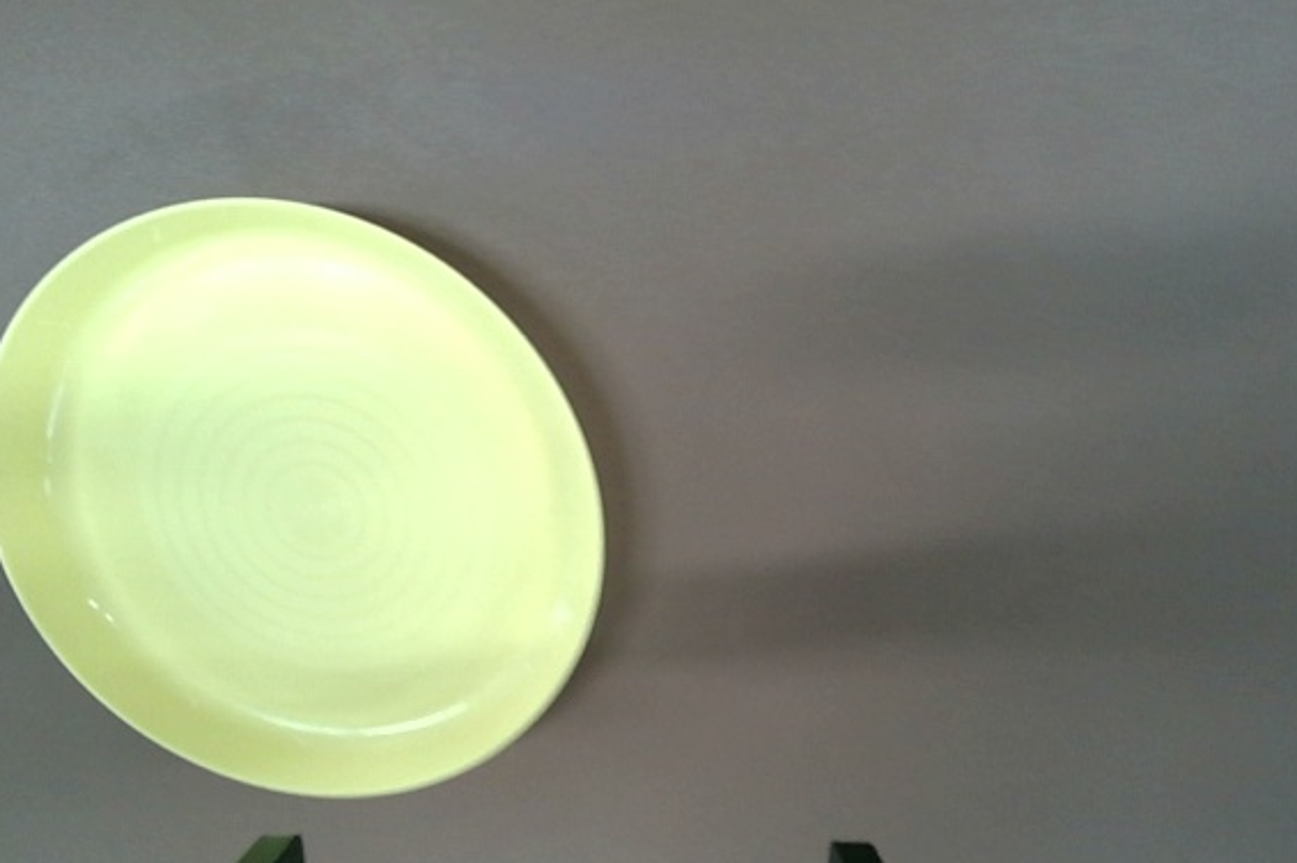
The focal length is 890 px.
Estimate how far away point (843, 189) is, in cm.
23.9
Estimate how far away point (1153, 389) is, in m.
0.252
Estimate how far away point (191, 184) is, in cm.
24.9
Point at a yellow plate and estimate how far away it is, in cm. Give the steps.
Pixel: (290, 490)
Edge pixels: (59, 264), (523, 728)
Size in the image = √((523 - 59)² + (728 - 264)²) = 656 px
Real size ≈ 18.9 cm
Depth = focal length · real size / size in the image = 890 · 18.9 / 656 = 25.6 cm
